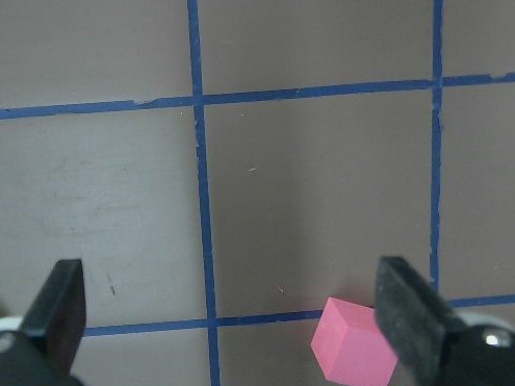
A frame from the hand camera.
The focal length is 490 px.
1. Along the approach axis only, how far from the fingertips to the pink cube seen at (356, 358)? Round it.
0.26 metres
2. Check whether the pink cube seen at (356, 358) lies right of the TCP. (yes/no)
yes
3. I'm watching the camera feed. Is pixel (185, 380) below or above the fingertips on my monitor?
below
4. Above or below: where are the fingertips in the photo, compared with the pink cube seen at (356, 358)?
above
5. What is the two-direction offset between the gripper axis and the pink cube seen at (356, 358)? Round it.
0.13 metres to the right, 0.22 metres down
